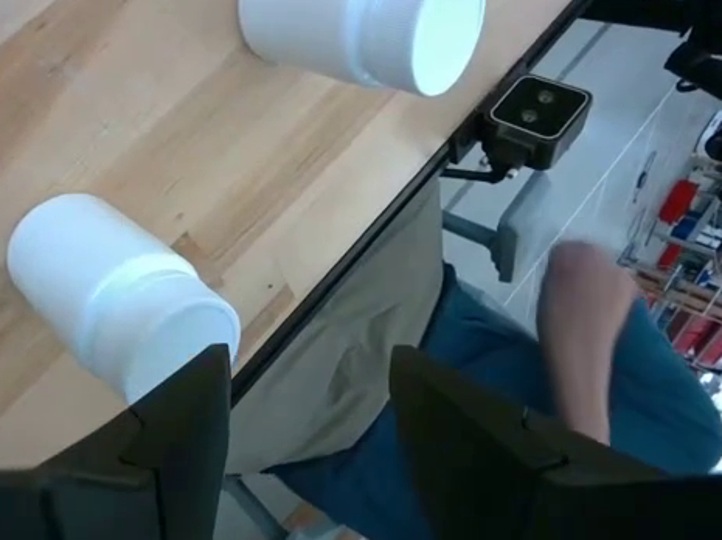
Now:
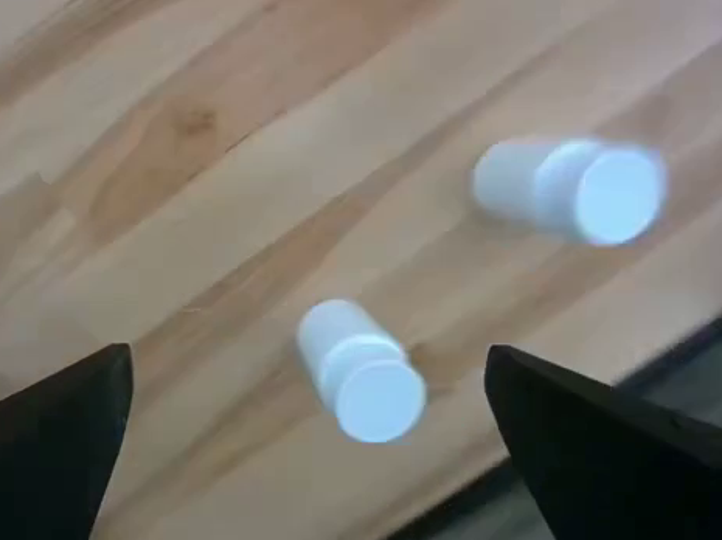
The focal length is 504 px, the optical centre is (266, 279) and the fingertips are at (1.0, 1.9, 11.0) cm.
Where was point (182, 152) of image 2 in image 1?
out of view
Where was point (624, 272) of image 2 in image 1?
[379, 115]
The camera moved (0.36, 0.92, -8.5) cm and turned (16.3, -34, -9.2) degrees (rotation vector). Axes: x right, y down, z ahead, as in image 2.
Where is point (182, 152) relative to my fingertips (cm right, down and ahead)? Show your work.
Match in image 1: out of view, so can't triangulate
Depth by eye ≈ 22.9 cm
Right of the camera = (x - centre x) × depth / focal length = (182 - 266) × 22.9 / 504 = -3.8 cm
Down from the camera = (y - centre y) × depth / focal length = (152 - 279) × 22.9 / 504 = -5.8 cm
From the fingertips = (right, down, depth) - fingertips = (-3.8, -5.8, 22.9) - (1.0, 1.9, 11.0) = (-4.8, -7.7, 11.9) cm
Between the fingers? no
